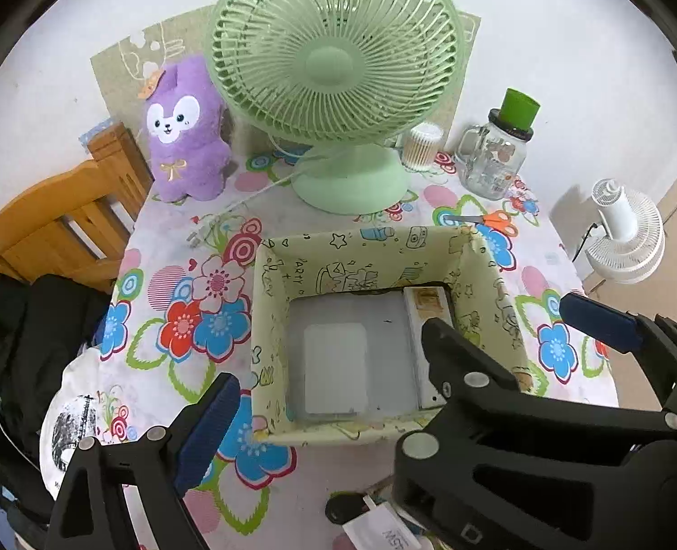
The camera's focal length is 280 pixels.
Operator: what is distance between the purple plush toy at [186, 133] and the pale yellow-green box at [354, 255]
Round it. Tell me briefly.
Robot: About 29 centimetres apart.
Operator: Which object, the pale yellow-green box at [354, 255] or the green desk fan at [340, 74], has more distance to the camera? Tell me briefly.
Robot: The pale yellow-green box.
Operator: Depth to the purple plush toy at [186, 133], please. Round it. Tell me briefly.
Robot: 30 centimetres from the camera.
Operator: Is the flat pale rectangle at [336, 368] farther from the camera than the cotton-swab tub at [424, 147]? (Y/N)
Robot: N.
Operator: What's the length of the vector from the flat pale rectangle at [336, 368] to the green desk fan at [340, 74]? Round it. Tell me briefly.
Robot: That's roughly 24 centimetres.
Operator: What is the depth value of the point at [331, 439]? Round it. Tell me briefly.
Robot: Roughly 14 centimetres.
